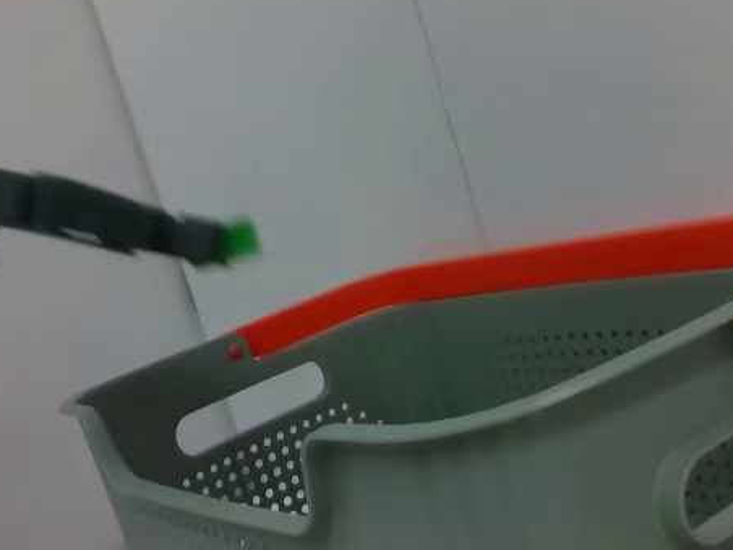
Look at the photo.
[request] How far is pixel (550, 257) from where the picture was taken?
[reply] 56.1cm
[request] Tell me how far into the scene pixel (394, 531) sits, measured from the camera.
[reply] 30.5cm
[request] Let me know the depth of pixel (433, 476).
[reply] 28.3cm
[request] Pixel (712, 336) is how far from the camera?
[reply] 30.8cm
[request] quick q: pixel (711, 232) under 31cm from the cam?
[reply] no
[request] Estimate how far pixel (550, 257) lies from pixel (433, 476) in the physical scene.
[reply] 29.9cm
